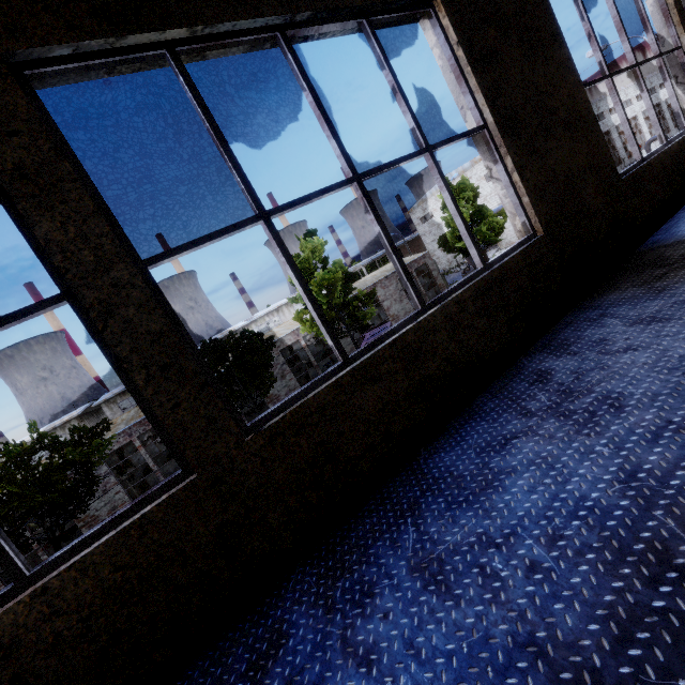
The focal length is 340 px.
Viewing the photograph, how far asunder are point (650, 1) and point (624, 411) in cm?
839

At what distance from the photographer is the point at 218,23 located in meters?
2.46

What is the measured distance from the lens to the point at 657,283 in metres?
3.41

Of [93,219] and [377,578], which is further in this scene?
[93,219]

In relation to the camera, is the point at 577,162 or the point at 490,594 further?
the point at 577,162

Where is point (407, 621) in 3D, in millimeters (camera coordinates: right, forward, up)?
(302, 1597, -1300)

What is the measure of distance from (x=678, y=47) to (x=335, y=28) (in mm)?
6928

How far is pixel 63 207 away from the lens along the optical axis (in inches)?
77.9

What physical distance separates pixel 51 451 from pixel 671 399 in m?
20.0

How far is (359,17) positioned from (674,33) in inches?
267

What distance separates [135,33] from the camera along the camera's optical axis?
222cm

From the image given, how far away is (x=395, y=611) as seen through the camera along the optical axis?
1.67m

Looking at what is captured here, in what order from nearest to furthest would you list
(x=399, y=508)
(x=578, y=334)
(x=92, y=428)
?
(x=399, y=508), (x=578, y=334), (x=92, y=428)

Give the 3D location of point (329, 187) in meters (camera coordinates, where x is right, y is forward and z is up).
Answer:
(-0.11, 2.80, 1.26)

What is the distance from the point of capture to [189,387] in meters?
2.17

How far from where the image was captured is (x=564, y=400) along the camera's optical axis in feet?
8.13

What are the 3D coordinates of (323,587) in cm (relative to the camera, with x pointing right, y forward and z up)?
(-11, 204, -146)

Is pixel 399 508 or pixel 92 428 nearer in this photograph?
pixel 399 508

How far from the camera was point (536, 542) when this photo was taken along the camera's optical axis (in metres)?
1.62

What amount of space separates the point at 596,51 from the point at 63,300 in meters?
7.07

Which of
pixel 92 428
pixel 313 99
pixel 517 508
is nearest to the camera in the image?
pixel 517 508

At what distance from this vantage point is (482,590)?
5.08ft

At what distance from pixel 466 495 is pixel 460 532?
281mm
